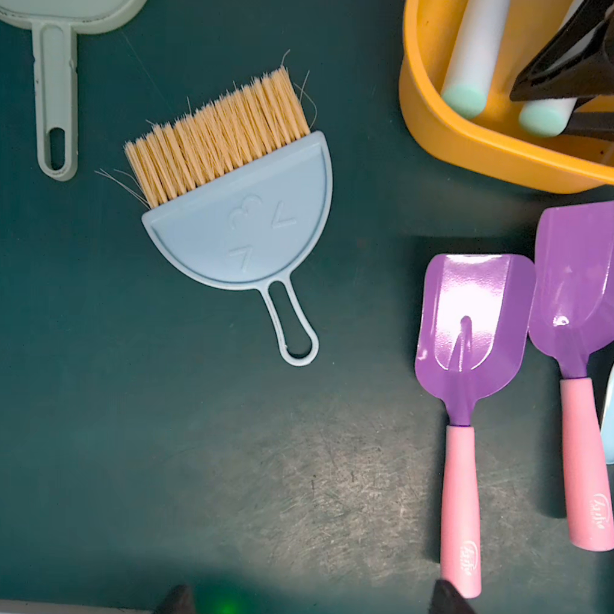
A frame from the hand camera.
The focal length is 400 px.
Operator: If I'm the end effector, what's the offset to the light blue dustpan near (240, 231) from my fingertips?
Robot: left 0.045 meters, up 0.037 meters, forward 0.194 meters
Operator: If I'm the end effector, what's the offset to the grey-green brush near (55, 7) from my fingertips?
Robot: left 0.148 meters, up 0.149 meters, forward 0.228 meters
